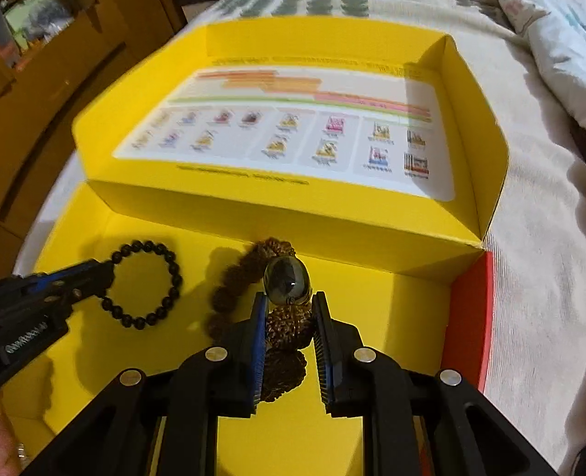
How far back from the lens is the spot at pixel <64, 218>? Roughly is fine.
Around 200mm
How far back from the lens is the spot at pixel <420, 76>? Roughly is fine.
Around 255mm
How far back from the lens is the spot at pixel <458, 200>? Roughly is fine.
Around 156mm
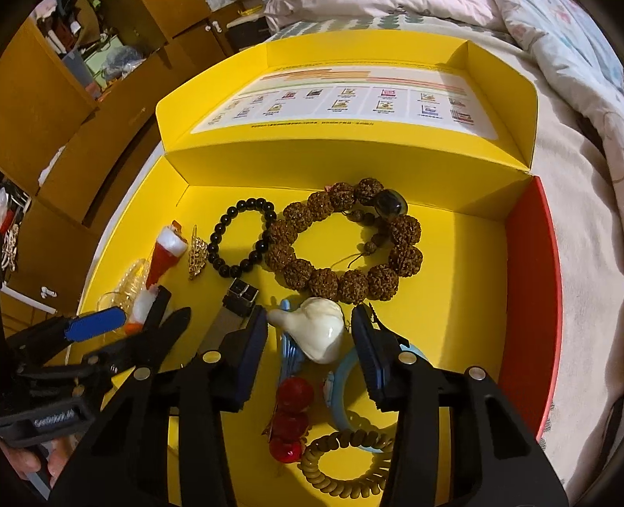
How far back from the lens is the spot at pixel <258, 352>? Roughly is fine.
Around 90mm
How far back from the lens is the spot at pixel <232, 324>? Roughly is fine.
Around 152mm
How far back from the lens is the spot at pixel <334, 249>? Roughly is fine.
Around 166mm
